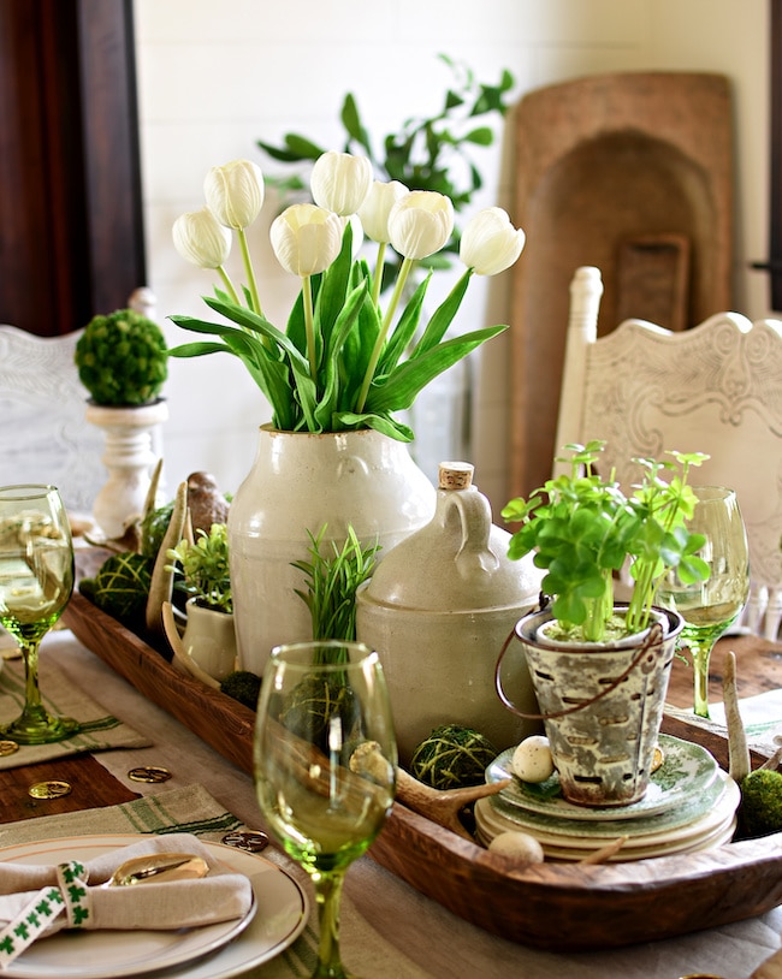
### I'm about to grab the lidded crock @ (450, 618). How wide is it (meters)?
I'd put it at 0.137 m.

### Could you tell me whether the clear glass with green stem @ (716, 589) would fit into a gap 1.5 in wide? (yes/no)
No

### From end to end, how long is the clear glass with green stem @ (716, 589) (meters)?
0.196 m.

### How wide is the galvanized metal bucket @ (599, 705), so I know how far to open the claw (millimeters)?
Somewhere near 114 mm.

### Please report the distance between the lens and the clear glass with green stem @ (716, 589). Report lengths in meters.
1.652 m from the camera.

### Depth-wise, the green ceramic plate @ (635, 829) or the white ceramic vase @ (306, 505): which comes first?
The green ceramic plate, I think.

